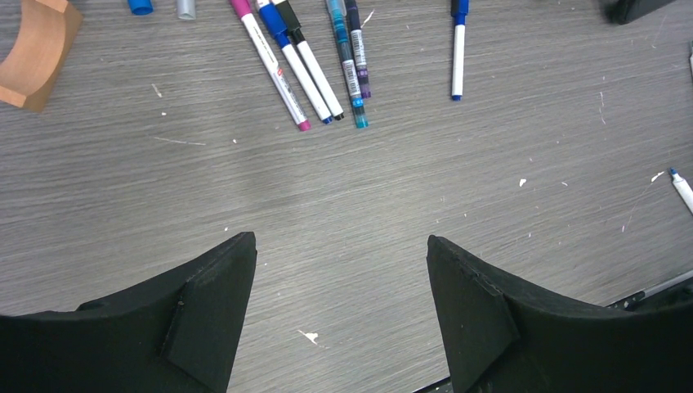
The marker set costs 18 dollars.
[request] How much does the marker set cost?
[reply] The marker set costs 18 dollars.
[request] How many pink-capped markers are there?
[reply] There is one pink-capped marker.
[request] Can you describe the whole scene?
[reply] A worn grey surface with small white scuffs fills most of the view, and assorted markers and pens lie near its top and right edges. A curved orange-brown wooden piece sits in the top left corner, and a dark object is partly visible at the top right. Two black gripper fingers reach in from the bottom corners.
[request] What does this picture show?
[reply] It shows a grey wood-grain tabletop with several pens and markers on it, seen from above between two dark gripper fingers.
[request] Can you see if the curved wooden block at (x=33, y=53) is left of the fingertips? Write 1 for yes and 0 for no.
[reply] 1
